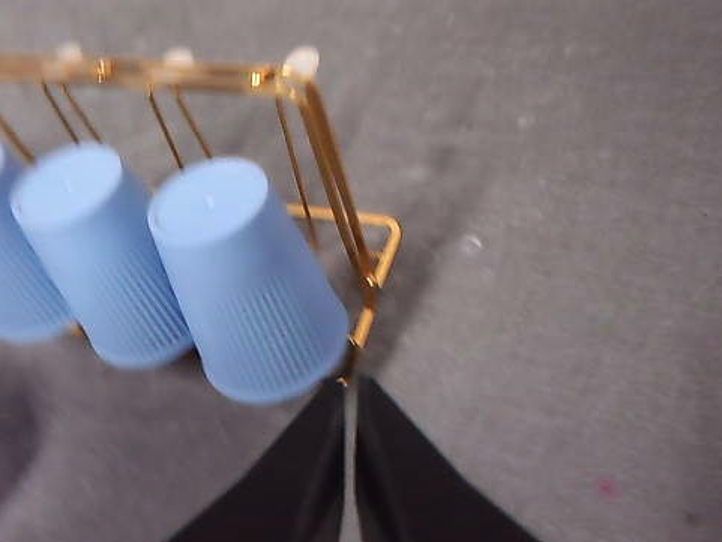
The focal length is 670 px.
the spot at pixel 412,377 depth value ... 0.390 m.
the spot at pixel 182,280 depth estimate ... 0.297 m.
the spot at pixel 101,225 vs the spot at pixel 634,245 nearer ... The spot at pixel 101,225.
